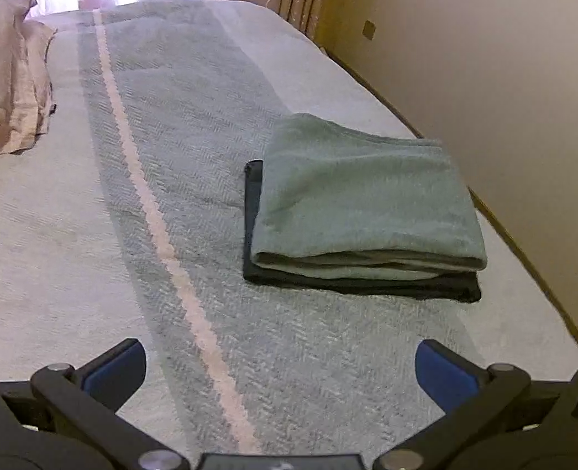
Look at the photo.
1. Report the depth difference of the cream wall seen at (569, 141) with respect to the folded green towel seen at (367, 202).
It's 55.2 cm deeper.
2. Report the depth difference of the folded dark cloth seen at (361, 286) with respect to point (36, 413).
It's 45.3 cm deeper.
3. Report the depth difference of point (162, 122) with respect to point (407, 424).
It's 29.1 cm deeper.
